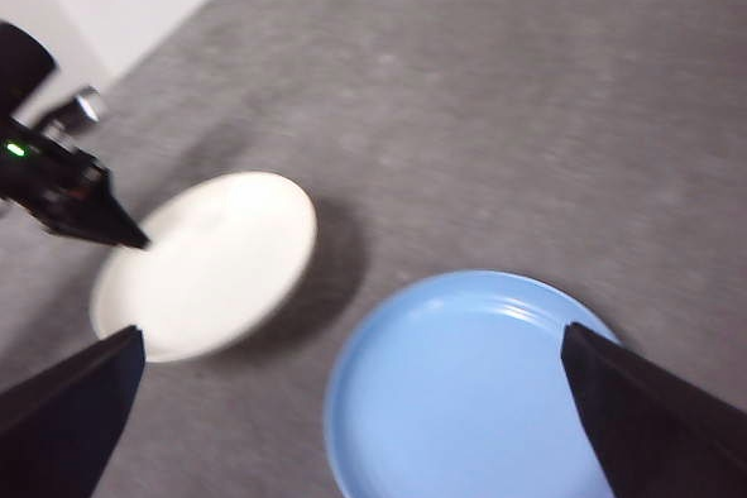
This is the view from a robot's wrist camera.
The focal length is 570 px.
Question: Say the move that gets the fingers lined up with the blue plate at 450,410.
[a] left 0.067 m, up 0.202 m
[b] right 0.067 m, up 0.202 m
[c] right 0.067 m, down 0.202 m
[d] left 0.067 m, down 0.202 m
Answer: [c] right 0.067 m, down 0.202 m

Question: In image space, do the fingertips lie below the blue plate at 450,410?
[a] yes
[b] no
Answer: [b] no

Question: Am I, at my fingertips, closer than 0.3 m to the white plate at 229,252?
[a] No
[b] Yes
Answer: [a] No

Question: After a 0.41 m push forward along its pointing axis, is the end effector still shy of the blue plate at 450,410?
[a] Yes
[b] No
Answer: [b] No

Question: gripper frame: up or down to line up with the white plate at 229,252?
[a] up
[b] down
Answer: [b] down

